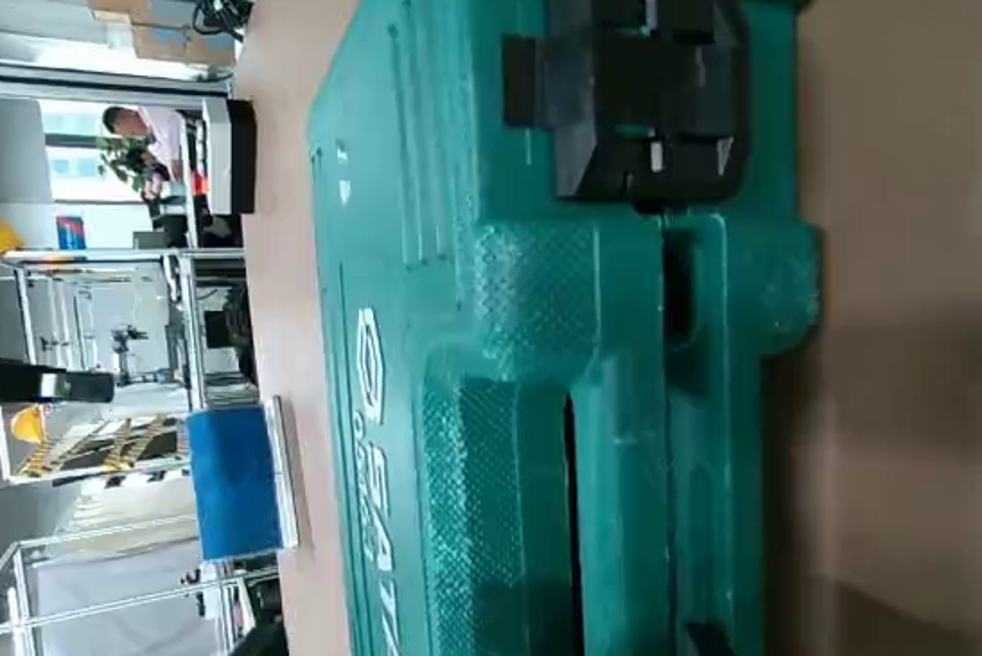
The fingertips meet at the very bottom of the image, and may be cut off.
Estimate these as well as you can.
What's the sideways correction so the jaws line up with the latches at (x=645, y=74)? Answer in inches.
Right 1.3 inches.

